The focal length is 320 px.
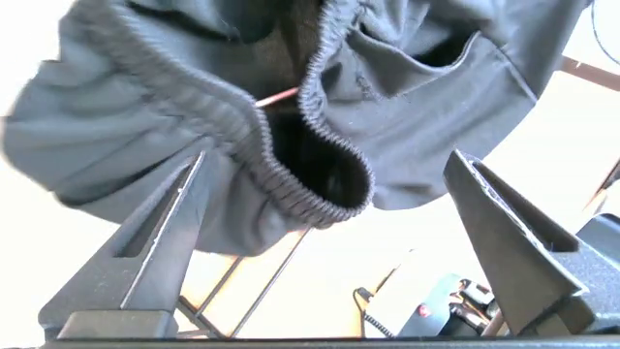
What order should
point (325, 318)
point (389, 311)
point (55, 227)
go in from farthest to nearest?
point (325, 318) > point (389, 311) > point (55, 227)

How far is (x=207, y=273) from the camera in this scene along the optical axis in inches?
50.97

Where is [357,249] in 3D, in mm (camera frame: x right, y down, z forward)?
(195, 288, 1235)

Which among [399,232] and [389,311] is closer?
[389,311]

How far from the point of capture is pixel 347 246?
49.08 inches

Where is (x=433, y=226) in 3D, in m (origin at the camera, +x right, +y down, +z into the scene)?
(0.487, 0.196, 1.225)

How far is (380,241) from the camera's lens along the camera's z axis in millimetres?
1233

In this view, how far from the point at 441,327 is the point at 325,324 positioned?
42.0cm

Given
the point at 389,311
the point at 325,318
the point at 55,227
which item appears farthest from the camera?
the point at 325,318

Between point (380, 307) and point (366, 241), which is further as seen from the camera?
point (366, 241)

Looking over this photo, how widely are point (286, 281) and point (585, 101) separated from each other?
4.760 ft

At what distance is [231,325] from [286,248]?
0.353 m

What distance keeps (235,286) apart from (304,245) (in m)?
0.317

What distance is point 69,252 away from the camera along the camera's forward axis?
0.767 metres

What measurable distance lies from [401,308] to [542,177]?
2.668 ft

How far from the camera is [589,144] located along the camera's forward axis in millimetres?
1245

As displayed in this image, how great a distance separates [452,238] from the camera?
1.196 m

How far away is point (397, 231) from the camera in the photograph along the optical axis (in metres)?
1.238

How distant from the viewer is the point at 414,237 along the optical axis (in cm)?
121.7

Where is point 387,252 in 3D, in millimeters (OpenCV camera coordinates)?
(303, 294, 1212)

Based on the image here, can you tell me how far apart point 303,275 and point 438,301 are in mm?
508

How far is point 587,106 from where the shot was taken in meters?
1.309

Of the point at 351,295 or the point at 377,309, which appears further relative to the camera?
the point at 351,295
